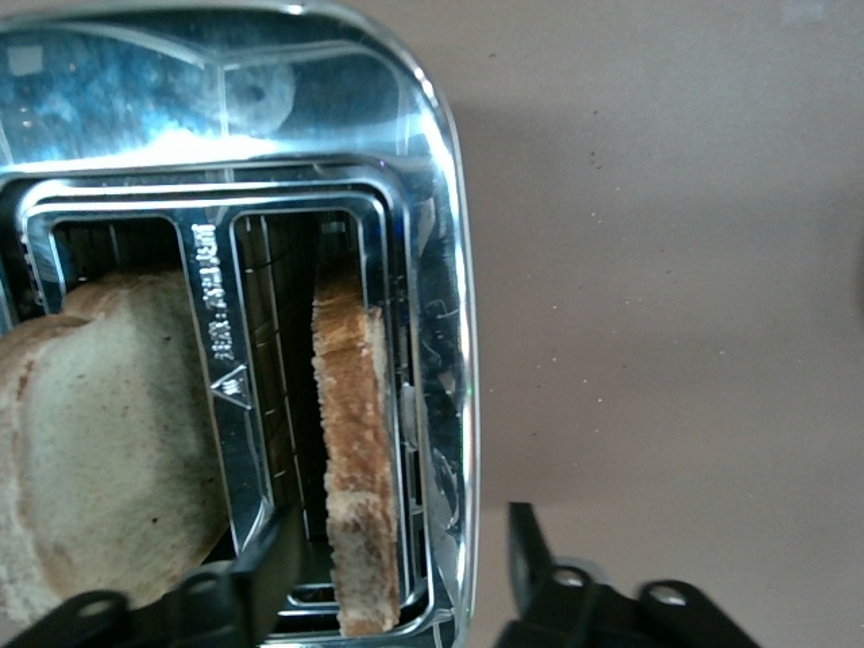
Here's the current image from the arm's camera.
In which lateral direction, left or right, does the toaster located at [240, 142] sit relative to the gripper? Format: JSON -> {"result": "left"}
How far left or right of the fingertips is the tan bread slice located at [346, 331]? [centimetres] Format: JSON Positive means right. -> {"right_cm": -1.3}
